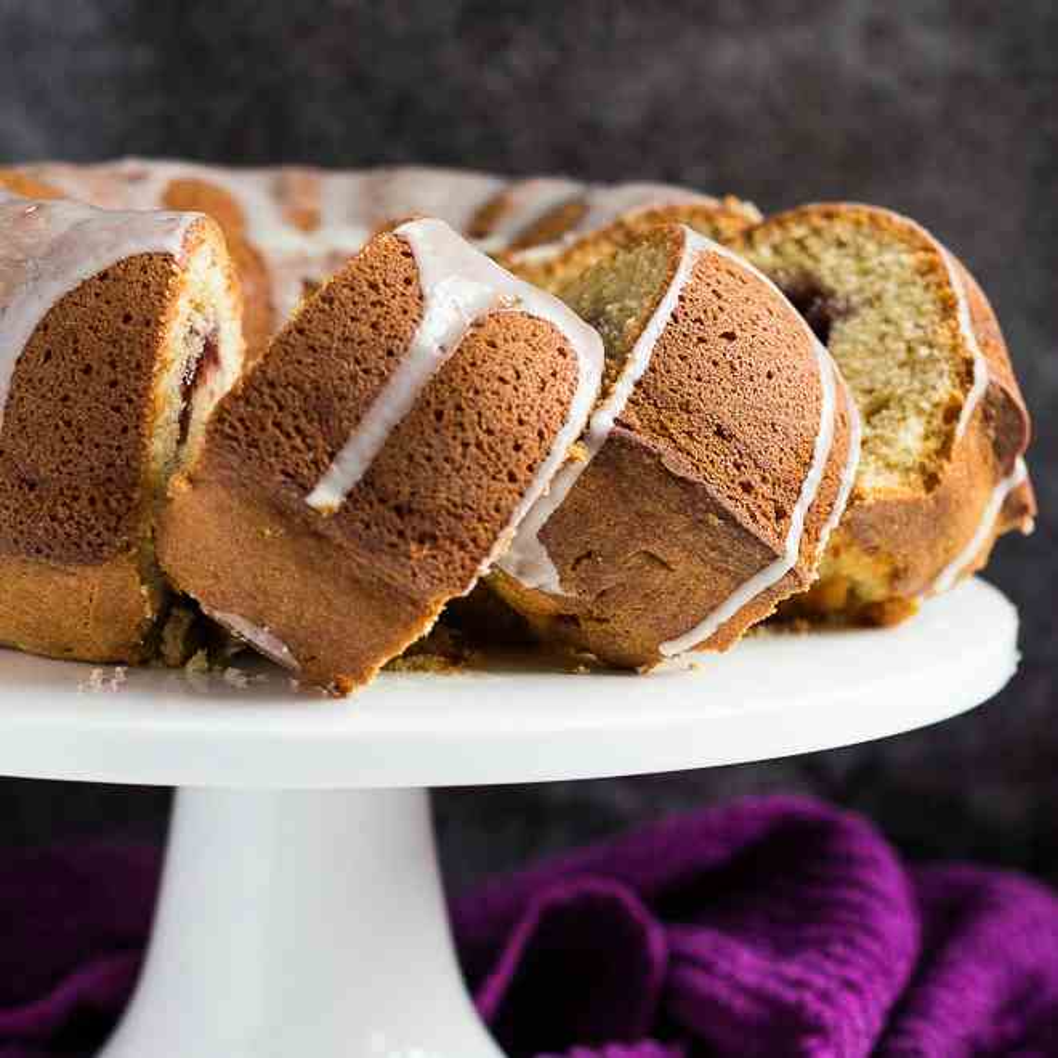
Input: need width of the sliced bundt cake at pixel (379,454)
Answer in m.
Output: Around 0.060 metres across.
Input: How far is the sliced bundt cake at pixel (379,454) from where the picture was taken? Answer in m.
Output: Approximately 0.546 metres.
